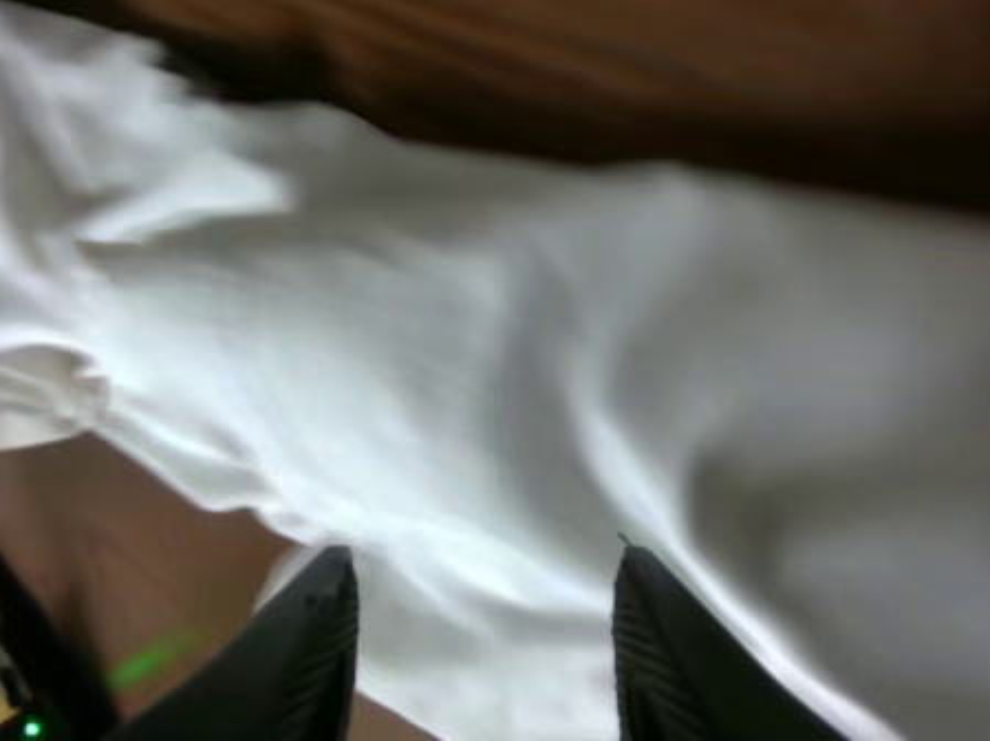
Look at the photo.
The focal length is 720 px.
**Euclidean distance, fingertips → the white cloth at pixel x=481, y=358, in mm?**
56

